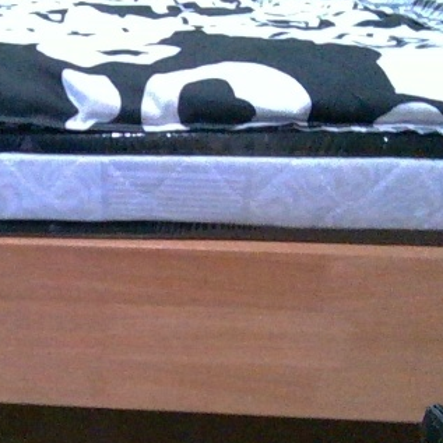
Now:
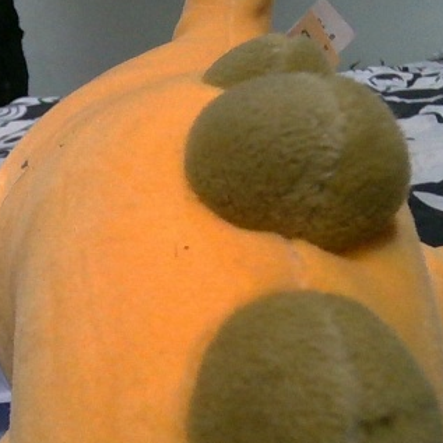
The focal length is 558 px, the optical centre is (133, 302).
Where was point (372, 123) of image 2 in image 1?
moved
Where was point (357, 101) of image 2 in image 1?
moved
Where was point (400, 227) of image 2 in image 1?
moved
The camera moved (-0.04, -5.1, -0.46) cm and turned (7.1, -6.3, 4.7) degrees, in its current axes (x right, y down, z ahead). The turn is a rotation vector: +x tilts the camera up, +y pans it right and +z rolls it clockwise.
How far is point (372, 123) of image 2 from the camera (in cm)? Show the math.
In image 1: it moved, so can't triangulate
Depth: about 5.4 cm
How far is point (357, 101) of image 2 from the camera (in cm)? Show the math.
In image 1: it moved, so can't triangulate
Depth: about 5.4 cm
